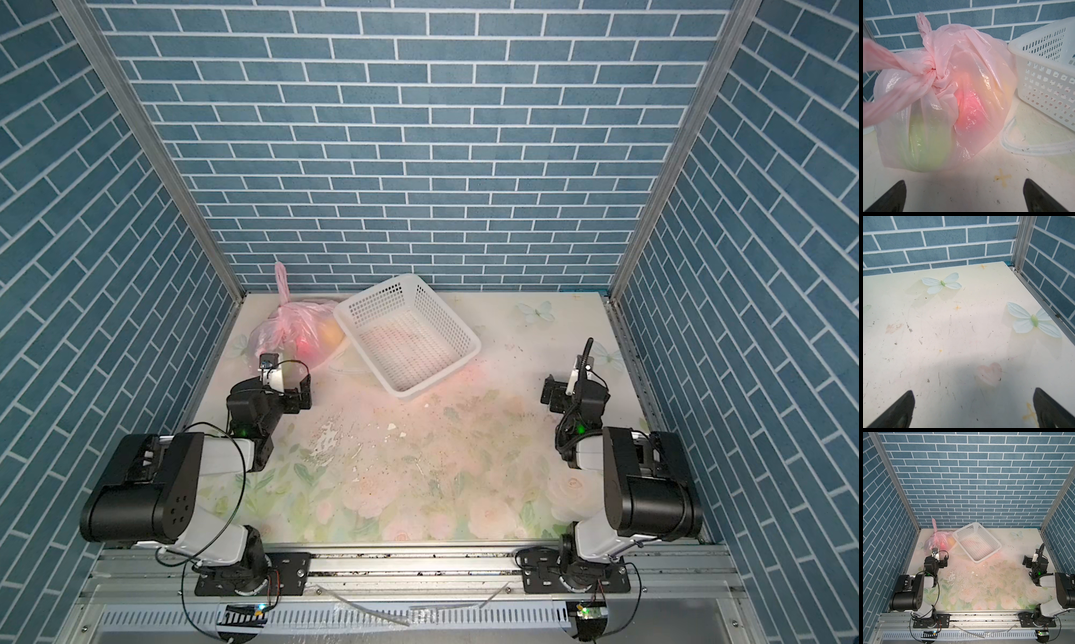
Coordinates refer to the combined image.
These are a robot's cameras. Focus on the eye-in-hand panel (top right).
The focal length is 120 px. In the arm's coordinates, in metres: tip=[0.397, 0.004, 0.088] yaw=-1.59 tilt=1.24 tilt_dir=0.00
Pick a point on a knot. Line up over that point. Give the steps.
Knot: pixel (933, 73)
Where the gripper would land: (967, 203)
Error right in the picture ≈ -0.035 m
Error up in the picture ≈ 0.099 m
Picture right, in the arm's axes = (cos(yaw), sin(yaw)) = (cos(-1.59), sin(-1.59)) = (-0.019, -1.000)
Picture up, in the arm's axes = (-sin(yaw), cos(yaw)) = (1.000, -0.019)
Move = error right × picture right + error up × picture up = -0.035 × (-0.019, -1.000) + 0.099 × (1.000, -0.019) = (0.100, 0.033) m
New position = tip + move = (0.397, 0.004) + (0.100, 0.033) = (0.497, 0.037) m
Length of the move = √(0.100² + 0.033²) = 0.105 m
Lined up before the move (within 0.02 m)? 0.105 ≥ 0.02, so no
